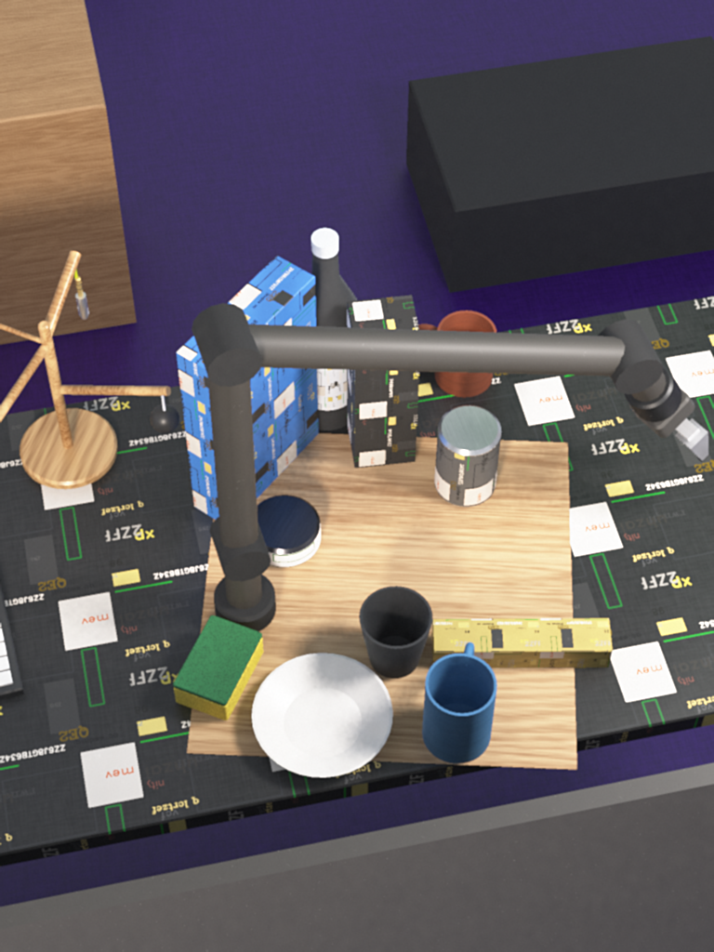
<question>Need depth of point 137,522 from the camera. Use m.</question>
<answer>2.18 m</answer>
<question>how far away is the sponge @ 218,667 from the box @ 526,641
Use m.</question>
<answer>0.34 m</answer>
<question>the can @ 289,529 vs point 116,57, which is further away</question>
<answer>point 116,57</answer>
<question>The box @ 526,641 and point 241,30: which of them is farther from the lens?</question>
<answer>point 241,30</answer>
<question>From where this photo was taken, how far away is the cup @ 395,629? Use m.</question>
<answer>2.08 m</answer>
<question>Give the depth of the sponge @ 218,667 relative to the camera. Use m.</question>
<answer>2.02 m</answer>
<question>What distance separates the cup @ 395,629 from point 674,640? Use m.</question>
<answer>0.32 m</answer>
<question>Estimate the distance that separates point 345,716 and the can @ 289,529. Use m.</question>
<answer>0.24 m</answer>
